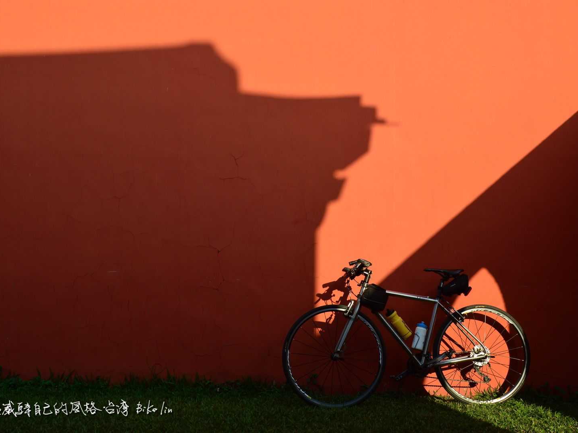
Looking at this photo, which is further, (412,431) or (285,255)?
(285,255)

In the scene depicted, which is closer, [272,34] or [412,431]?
[412,431]

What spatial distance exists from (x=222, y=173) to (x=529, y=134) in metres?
2.56

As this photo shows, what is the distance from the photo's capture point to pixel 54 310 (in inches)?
157

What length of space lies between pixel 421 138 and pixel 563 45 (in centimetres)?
143

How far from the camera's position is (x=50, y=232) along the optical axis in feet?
13.1

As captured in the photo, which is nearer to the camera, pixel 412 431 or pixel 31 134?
pixel 412 431

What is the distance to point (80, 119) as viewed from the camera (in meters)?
4.05

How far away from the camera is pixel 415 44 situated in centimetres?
410

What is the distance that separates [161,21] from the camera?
406 centimetres

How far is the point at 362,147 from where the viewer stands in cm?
407

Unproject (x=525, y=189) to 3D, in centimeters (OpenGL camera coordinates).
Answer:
(196, 23, -409)

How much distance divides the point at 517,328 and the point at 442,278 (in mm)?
690

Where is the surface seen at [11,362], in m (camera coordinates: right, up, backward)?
(-2.20, -1.15, -3.96)

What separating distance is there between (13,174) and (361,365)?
3.19m

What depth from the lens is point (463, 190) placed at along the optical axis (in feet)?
13.4

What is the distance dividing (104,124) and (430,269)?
113 inches

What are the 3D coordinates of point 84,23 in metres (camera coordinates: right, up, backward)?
(-1.65, 1.57, -4.05)

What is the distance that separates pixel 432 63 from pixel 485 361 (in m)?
2.43

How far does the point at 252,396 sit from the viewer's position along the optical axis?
3.80 m

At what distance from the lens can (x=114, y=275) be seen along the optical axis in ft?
13.1
